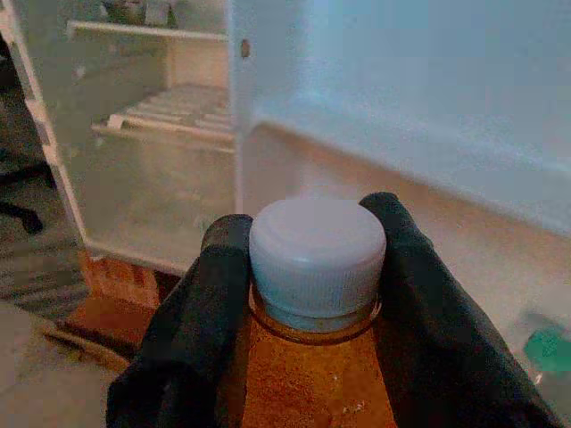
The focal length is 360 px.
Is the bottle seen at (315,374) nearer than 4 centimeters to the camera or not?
no
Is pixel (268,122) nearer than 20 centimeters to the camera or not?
no
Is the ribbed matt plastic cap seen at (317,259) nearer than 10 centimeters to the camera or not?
yes
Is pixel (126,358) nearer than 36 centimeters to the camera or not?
no
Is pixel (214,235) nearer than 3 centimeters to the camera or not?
no
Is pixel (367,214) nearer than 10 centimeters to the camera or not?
yes
